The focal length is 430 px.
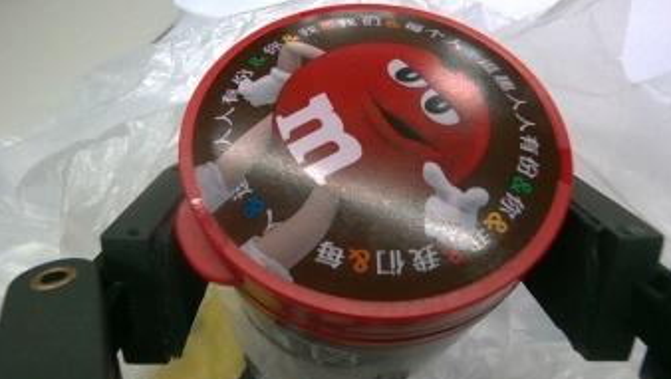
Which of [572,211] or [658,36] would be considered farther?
[658,36]

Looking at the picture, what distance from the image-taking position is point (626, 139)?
0.202 m

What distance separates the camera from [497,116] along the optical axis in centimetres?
7.7

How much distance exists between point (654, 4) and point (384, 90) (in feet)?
0.896

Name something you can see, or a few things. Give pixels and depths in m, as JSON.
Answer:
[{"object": "red-lidded candy tub", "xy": [374, 179], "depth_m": 0.070}]

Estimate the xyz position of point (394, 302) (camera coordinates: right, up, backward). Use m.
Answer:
(0.008, -0.016, -0.061)

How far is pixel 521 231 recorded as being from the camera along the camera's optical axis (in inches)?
2.63

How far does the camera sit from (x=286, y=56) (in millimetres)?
84

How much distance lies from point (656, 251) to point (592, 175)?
0.142 metres

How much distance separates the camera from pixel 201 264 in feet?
0.229

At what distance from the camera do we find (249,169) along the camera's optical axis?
0.071m

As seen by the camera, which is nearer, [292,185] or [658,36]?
[292,185]

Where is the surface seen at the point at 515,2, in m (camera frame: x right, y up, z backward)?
(0.113, 0.118, -0.266)

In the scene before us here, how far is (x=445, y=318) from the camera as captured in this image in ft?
0.205

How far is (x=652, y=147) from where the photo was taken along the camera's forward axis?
0.651 feet

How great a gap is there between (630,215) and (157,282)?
78 millimetres

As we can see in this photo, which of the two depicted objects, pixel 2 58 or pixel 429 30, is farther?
pixel 2 58
